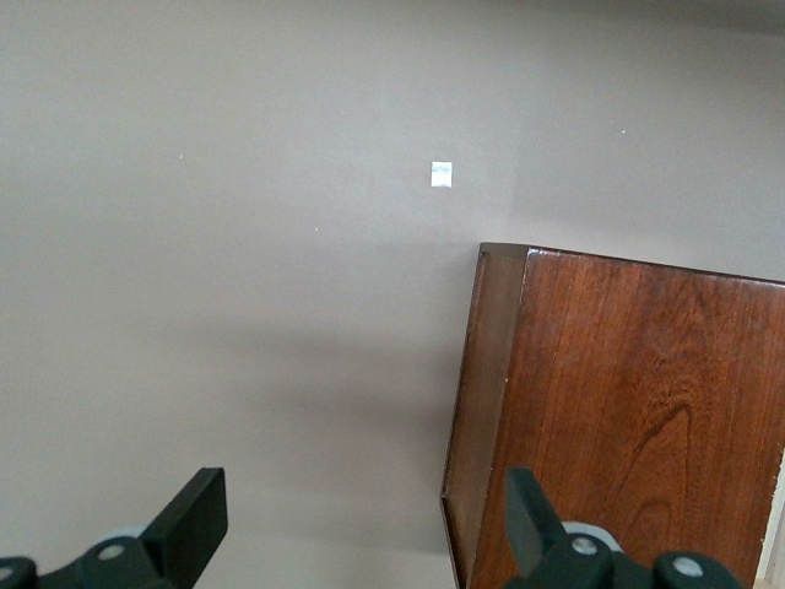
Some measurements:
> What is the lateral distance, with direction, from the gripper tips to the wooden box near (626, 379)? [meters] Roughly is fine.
Right: 0.20 m.
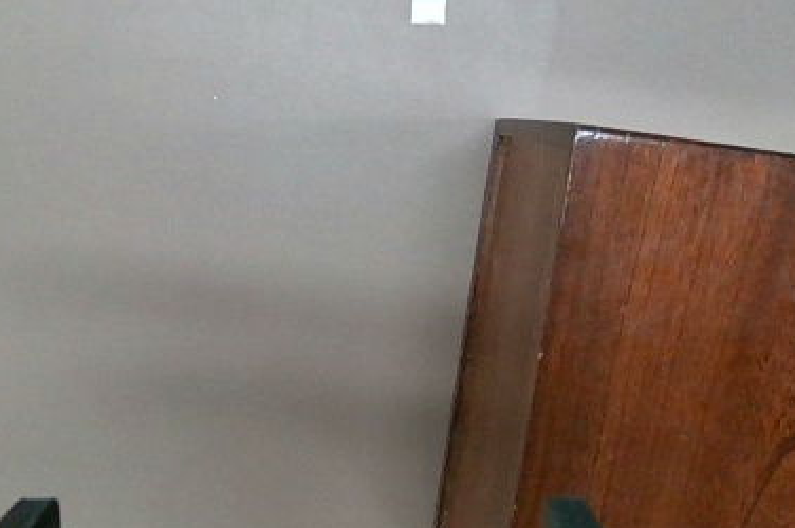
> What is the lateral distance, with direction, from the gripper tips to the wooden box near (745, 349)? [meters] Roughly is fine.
Right: 0.20 m.
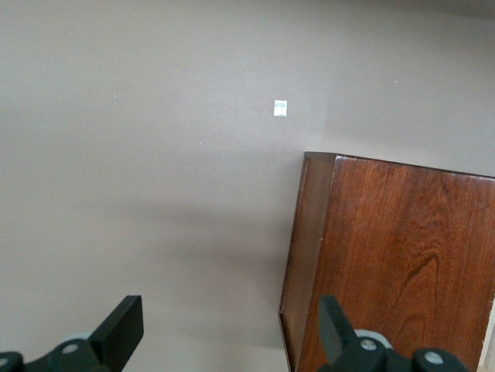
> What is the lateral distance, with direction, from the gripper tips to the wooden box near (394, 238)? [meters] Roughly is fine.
Right: 0.20 m.
